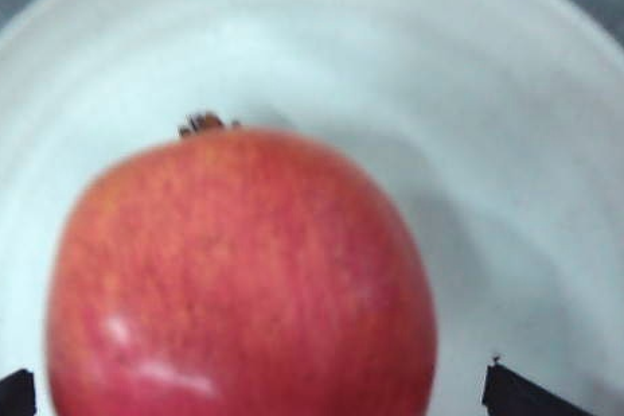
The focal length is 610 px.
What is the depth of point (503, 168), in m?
0.155
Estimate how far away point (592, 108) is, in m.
0.153
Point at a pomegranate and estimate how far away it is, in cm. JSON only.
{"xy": [242, 338], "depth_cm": 9.1}
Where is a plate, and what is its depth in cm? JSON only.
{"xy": [572, 163], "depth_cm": 15.2}
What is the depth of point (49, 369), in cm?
10.6
